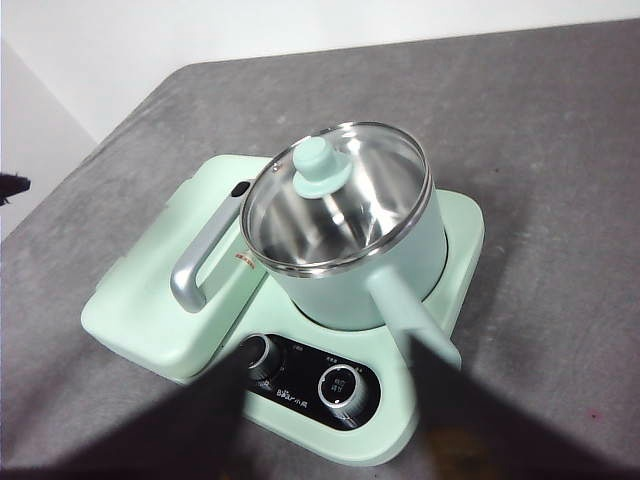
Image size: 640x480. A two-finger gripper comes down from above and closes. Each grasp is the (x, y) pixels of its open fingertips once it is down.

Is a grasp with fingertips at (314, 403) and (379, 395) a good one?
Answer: Yes

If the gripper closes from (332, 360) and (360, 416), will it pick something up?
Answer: No

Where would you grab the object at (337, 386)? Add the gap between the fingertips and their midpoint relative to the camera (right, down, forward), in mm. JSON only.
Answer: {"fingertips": [[310, 396], [382, 390]], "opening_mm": 56, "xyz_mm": [13, 114, 333]}

